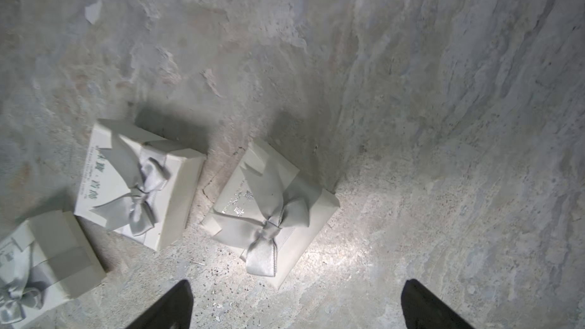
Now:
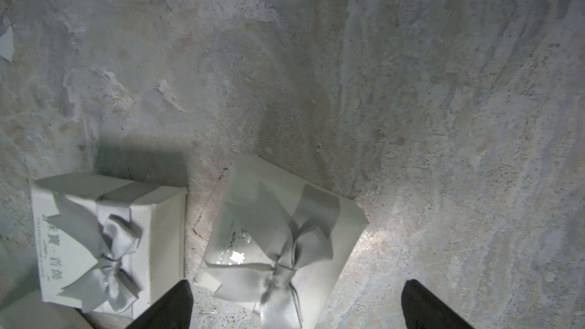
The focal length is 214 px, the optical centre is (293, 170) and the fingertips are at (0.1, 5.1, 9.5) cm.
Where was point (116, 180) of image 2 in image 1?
[153, 134]
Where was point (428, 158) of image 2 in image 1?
[395, 176]
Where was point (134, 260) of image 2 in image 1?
[157, 197]
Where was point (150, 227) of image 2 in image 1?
[177, 174]
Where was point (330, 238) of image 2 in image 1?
[309, 211]
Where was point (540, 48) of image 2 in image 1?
[486, 115]
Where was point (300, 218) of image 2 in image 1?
[291, 192]
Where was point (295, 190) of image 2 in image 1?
[292, 171]
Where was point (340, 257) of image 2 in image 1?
[314, 228]
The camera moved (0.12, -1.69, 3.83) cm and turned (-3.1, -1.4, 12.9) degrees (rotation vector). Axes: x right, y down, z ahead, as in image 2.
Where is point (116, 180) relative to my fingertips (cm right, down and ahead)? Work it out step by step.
In image 1: (153, 134)
Lens distortion: small
With the camera's turn undone = (153, 134) rotated by (3.1, 1.4, -12.9) degrees = (154, 154)
Disparity in x = 154 − 116 = 38 px
Pixels from centre = 154 − 293 = -139 px
Depth = (focal length × move right − pixels from centre × move ahead) ÷ disparity = (214 × 0.12 − (-139) × 3.83) ÷ 38 = (25.68 − (-532.37)) ÷ 38 = 558.05 ÷ 38 = 14.7 cm
Right of the camera ≈ -12.3 cm
Down from the camera ≈ 0.6 cm
Offset = (right, down, depth) − fingertips = (-12.3, 0.6, 14.7) − (0.1, 5.1, 9.5) = (-12.4, -4.5, 5.2) cm
Would the fingertips close on that exact spot? no
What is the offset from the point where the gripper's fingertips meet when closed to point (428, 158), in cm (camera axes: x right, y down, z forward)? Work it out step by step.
In image 1: (395, 176)
Lens distortion: small
With the camera's turn undone = (395, 176) rotated by (3.1, 1.4, -12.9) degrees = (399, 141)
Disparity in x = 399 − 428 = -29 px
Pixels from centre = 399 − 293 = 106 px
Depth = (focal length × move right − pixels from centre × move ahead) ÷ disparity = (214 × 0.12 − 106 × 3.83) ÷ (-29) = (25.68 − 405.98) ÷ (-29) = -380.3 ÷ (-29) = 13.1 cm
Right of the camera = (x − centre x) × depth ÷ focal length = (428 − 293) × 13.1 ÷ 214 = 8.3 cm
Down from the camera = (y − centre y) × depth ÷ focal length = (158 − 170) × 13.1 ÷ 214 = -0.7 cm
Offset = (right, down, depth) − fingertips = (8.3, -0.7, 13.1) − (0.1, 5.1, 9.5) = (8.2, -5.8, 3.6) cm
Would the fingertips close on that exact spot? no
